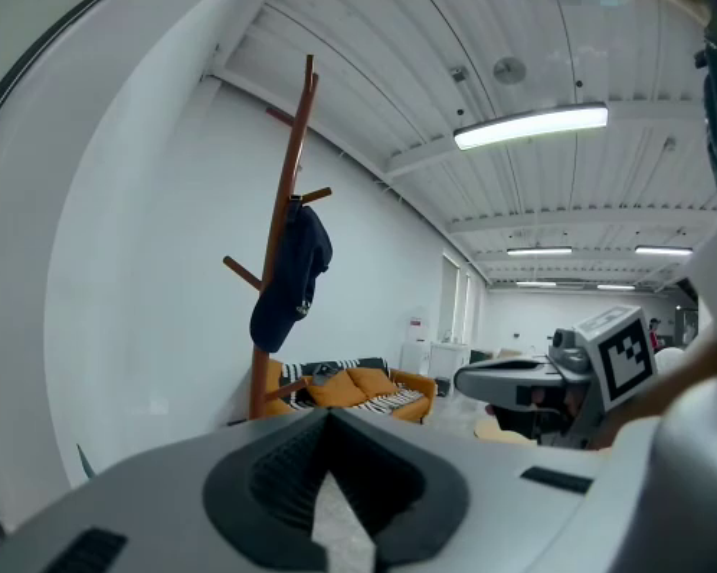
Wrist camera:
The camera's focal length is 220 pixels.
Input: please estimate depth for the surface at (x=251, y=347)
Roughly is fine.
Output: 1.33 m
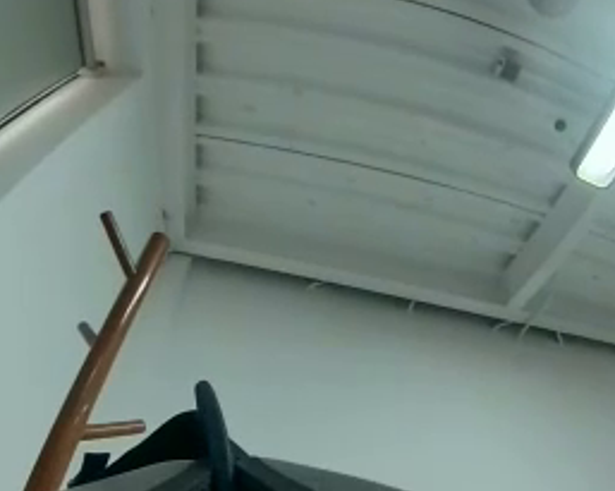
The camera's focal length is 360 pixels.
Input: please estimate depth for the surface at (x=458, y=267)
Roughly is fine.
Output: 1.93 m
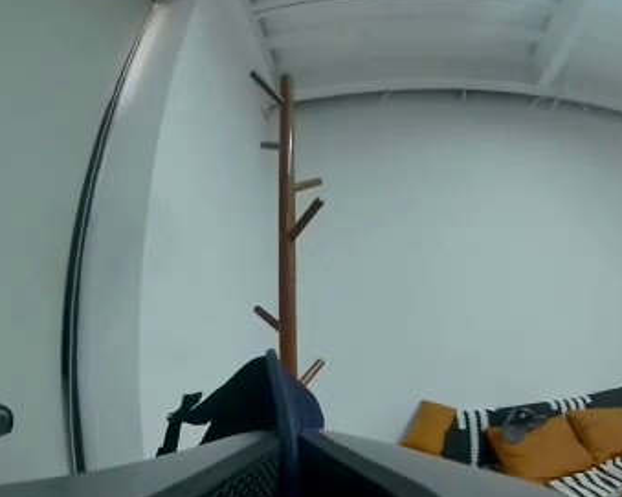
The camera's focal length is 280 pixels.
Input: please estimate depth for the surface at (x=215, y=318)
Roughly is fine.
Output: 0.95 m
